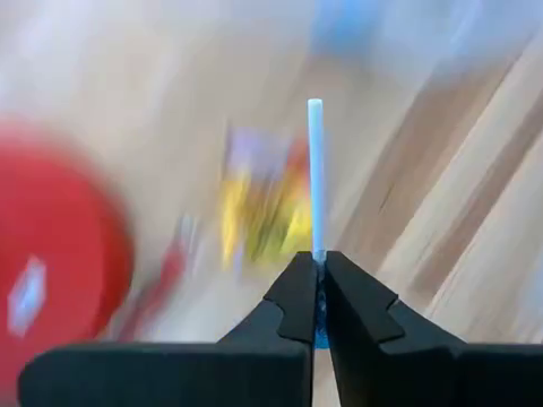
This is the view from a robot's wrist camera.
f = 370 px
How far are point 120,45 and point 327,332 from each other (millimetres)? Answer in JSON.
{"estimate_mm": 209}
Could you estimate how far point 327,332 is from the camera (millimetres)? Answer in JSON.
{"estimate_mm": 92}
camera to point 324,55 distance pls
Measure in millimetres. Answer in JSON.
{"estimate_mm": 229}
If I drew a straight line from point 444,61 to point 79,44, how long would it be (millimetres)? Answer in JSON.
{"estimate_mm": 225}
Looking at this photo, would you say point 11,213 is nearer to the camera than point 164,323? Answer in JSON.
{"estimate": true}
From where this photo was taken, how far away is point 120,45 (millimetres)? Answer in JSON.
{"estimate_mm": 221}
